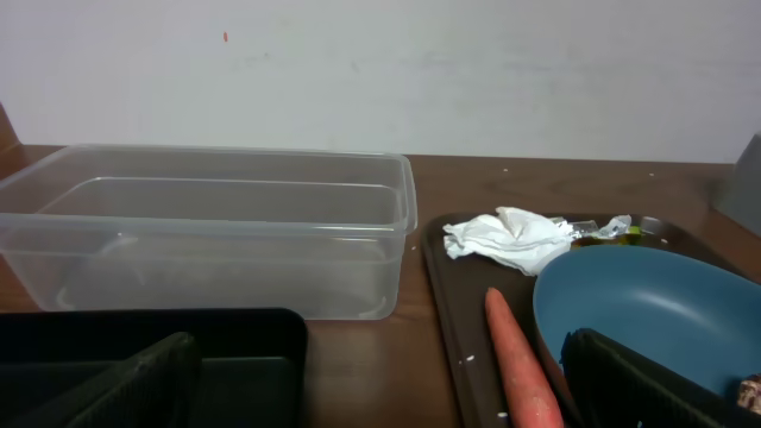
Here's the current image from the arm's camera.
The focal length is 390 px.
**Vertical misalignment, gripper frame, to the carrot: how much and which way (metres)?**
Down: 0.130 m

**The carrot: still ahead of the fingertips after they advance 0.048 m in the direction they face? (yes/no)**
Yes

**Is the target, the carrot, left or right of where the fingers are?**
Right

